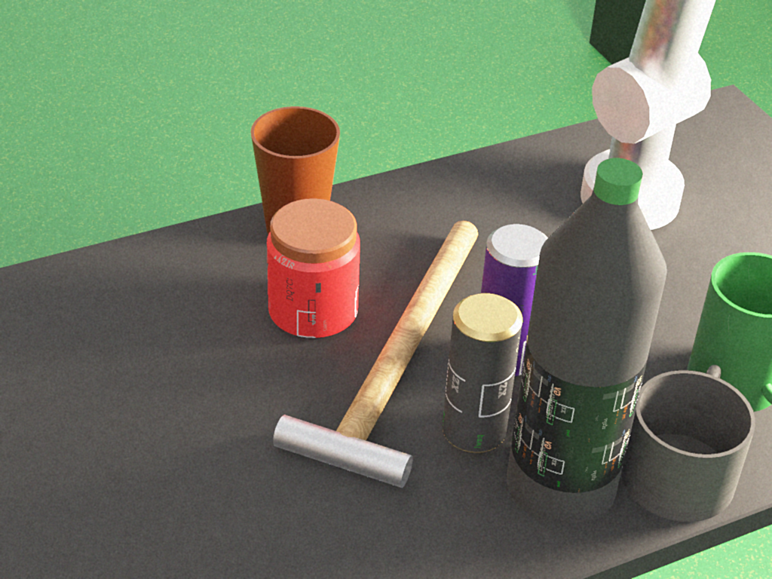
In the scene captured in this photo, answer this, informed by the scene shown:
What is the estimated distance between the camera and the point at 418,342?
120.6 cm

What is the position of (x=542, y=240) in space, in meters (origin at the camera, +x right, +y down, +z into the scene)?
(0.127, -0.040, 1.129)

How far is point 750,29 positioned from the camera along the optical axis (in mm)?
2971

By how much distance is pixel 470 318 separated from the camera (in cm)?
105.5

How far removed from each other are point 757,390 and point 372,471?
334 millimetres

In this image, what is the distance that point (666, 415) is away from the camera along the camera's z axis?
113.5 centimetres

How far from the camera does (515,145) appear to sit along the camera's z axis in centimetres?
145.5

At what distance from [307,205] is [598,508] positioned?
0.359 metres

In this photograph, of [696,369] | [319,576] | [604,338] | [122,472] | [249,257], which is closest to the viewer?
[604,338]

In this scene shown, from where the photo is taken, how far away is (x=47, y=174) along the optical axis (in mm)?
2499

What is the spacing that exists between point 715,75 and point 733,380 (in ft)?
5.880

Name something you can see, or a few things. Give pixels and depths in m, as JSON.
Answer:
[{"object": "cup", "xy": [294, 171], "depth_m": 1.245}, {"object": "jar", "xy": [313, 268], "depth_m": 1.167}]

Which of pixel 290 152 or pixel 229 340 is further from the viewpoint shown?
pixel 290 152

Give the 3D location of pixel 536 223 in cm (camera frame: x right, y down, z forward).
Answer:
(14.7, -6.5, 135.9)

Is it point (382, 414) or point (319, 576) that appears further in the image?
point (382, 414)

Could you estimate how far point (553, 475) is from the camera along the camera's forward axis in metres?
1.044

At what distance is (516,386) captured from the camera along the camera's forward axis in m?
1.191

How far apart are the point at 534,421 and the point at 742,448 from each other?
0.538 ft
